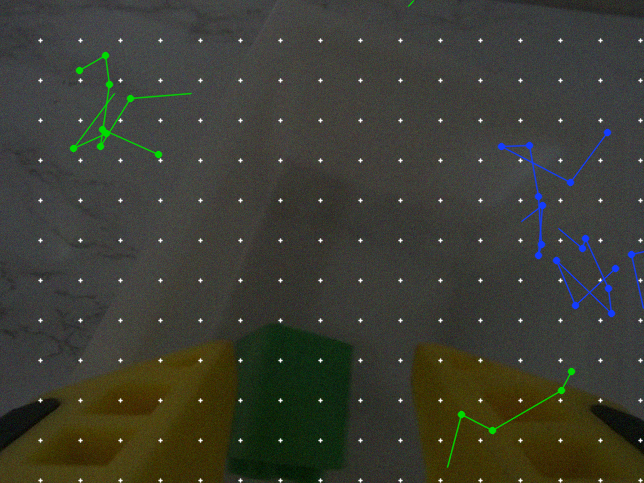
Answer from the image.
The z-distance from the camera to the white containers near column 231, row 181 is 4 inches.
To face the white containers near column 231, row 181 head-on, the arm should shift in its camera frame up.
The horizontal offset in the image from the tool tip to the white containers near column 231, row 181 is 1 inch to the left.
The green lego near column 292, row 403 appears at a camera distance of 4 inches.
